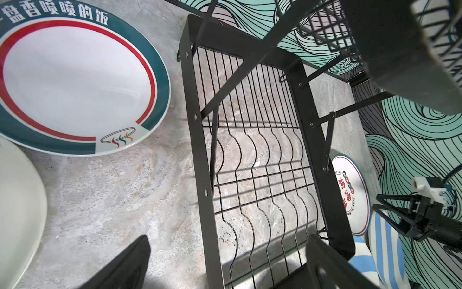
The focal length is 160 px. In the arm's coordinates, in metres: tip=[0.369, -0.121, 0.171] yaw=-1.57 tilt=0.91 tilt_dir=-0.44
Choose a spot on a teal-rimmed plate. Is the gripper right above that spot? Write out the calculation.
Teal-rimmed plate: at (74, 83)
Going straight down, the gripper lands at: (173, 220)
Gap right in the image ≈ -0.141 m
Gap up in the image ≈ 0.157 m
Image right, in the arm's axes = (cos(yaw), sin(yaw)) = (cos(-1.57), sin(-1.57)) = (0.001, -1.000)
Image up, in the arm's axes = (-sin(yaw), cos(yaw)) = (1.000, 0.001)
Move = gap right × image right + gap up × image up = -0.141 × (0.001, -1.000) + 0.157 × (1.000, 0.001) = (0.157, 0.141) m
Target = tip + move = (0.369, -0.121) + (0.157, 0.141) = (0.526, 0.020) m
Length of the move = √(0.157² + 0.141²) = 0.211 m
Lined up (within 0.02 m)? 0.211 ≥ 0.02, so no
